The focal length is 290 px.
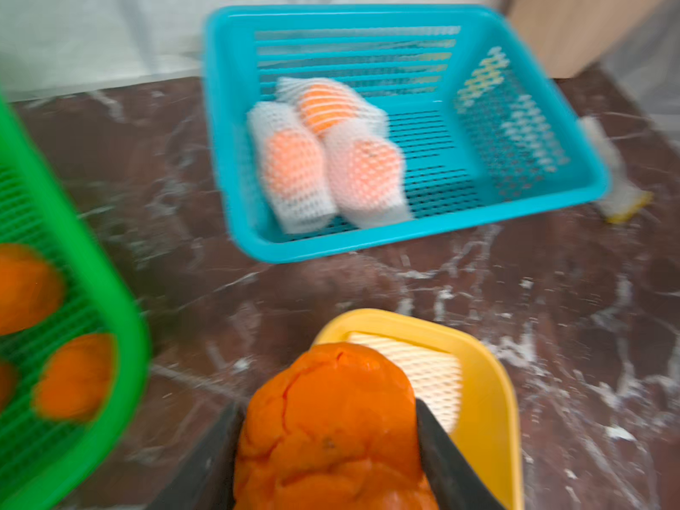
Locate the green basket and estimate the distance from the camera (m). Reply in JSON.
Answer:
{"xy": [118, 309], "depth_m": 0.171}

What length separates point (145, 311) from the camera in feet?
0.860

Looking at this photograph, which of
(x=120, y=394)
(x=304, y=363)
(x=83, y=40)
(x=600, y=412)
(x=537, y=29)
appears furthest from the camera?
(x=537, y=29)

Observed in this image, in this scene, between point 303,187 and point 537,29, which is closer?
point 303,187

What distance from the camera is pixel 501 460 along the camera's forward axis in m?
0.218

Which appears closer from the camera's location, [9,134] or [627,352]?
[9,134]

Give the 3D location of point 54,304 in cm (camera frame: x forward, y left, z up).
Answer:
(22.2, 23.4, -3.8)

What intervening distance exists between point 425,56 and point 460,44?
45 millimetres

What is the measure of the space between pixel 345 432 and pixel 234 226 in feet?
0.515

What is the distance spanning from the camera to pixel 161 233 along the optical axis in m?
0.292

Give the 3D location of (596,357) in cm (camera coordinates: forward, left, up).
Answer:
(33.1, -28.3, -10.6)

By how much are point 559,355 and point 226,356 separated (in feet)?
1.147

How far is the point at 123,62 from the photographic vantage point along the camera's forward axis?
364 mm

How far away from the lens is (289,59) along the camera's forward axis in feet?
1.077

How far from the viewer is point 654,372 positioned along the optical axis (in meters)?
0.337

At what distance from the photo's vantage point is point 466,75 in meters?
0.395

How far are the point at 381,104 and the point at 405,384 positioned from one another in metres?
0.396

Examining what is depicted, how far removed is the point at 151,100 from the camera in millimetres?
352
